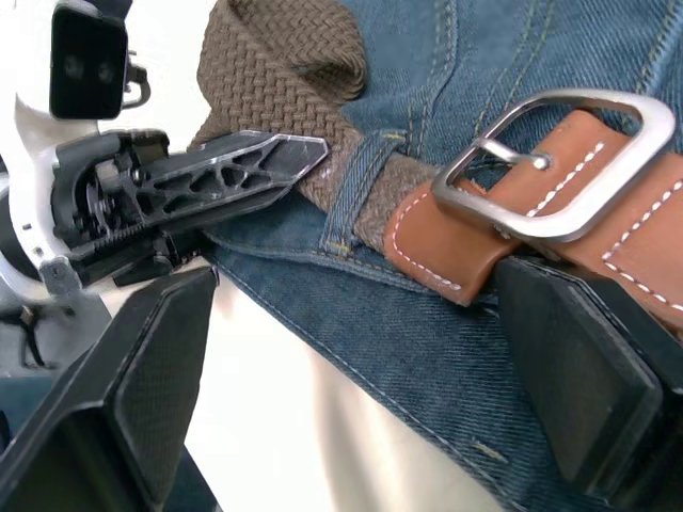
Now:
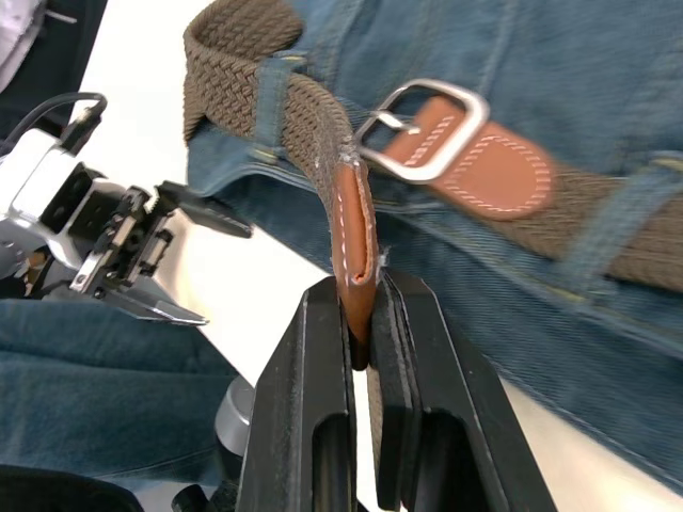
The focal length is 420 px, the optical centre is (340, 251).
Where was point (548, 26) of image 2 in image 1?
out of view
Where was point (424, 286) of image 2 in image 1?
on the gripper
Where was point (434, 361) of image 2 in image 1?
on the gripper
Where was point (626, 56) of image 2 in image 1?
out of view
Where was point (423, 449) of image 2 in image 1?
on the gripper
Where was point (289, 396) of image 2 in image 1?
on the gripper
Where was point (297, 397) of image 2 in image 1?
on the gripper
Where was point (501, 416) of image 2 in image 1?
on the gripper
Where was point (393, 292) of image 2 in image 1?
on the gripper
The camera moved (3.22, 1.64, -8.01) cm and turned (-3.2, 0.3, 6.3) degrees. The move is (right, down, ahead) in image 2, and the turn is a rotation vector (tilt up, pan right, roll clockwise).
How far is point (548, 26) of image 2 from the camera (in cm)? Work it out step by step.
In image 1: out of view, so can't triangulate
Depth by eye: about 14.4 cm
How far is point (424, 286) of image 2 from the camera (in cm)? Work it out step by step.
In image 1: it moves with the camera, so can't triangulate
Depth by eye: about 8.0 cm
